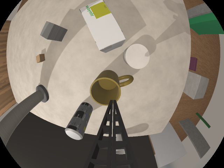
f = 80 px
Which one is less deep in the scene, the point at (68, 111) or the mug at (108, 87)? mug at (108, 87)
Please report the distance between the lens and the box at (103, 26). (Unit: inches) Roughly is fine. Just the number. 4
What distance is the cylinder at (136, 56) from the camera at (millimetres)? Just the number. 158
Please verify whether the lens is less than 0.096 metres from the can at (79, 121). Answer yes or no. no
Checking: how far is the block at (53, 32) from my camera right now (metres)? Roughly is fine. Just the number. 0.13
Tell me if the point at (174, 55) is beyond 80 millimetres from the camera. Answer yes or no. yes
